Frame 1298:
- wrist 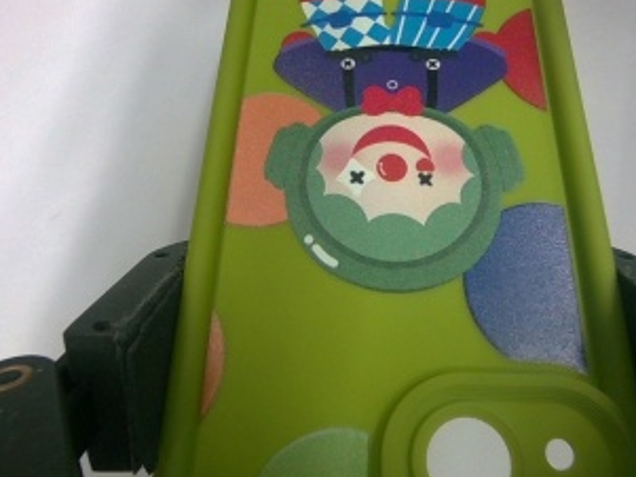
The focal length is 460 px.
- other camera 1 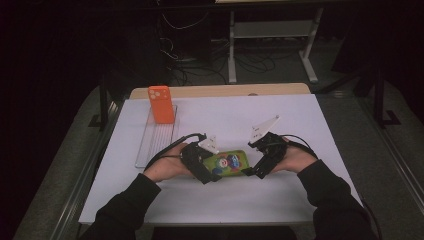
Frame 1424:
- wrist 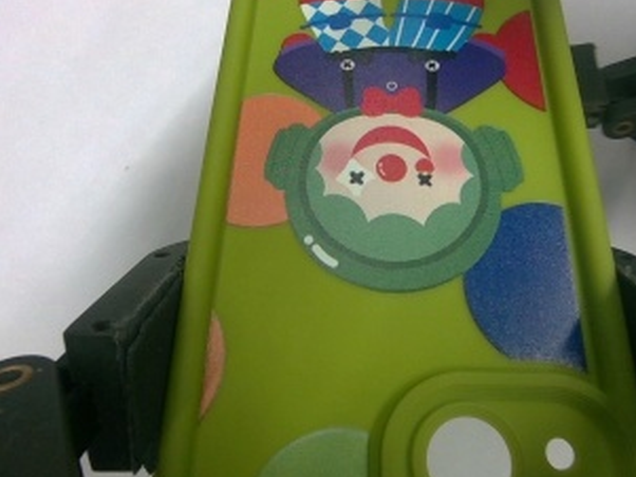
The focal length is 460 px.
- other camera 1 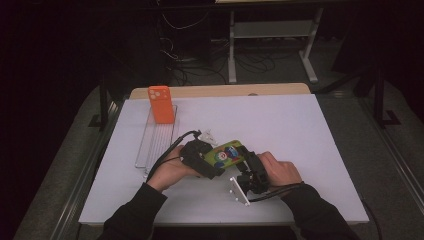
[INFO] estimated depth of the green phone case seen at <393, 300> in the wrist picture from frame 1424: 72 mm
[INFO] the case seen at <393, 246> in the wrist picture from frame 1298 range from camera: 75 mm
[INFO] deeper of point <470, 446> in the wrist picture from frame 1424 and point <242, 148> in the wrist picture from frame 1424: point <470, 446> in the wrist picture from frame 1424
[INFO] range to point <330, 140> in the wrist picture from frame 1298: 82 mm
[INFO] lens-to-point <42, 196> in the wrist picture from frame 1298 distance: 173 mm
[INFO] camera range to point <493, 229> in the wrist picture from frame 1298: 75 mm
